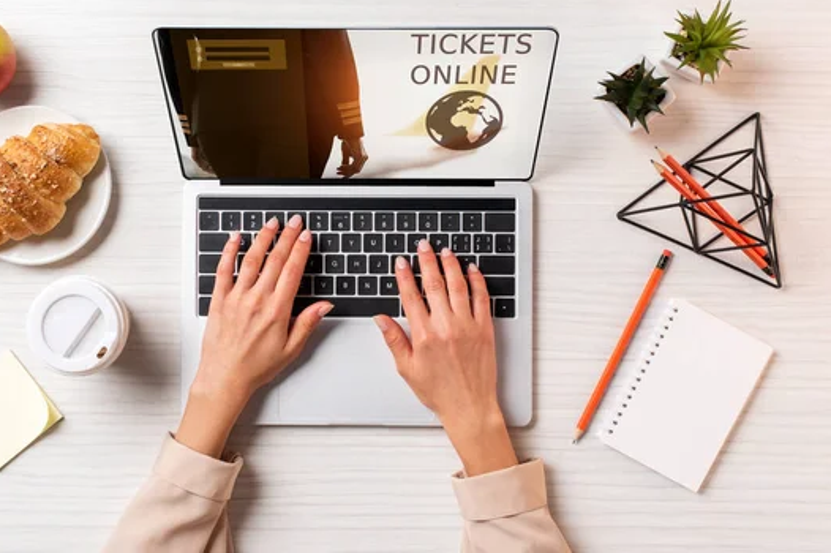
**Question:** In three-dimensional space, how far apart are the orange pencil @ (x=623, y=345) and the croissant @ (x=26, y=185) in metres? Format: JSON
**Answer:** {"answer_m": 0.528}

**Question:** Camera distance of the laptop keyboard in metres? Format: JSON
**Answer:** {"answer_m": 1.020}

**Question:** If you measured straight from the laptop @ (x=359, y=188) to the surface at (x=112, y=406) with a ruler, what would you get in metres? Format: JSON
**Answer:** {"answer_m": 0.287}

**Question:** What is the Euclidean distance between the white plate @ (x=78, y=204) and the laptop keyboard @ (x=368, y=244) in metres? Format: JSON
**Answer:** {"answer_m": 0.257}

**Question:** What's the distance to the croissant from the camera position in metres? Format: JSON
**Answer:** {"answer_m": 0.992}

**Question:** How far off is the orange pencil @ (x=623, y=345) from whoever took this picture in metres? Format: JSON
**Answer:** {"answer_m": 1.028}

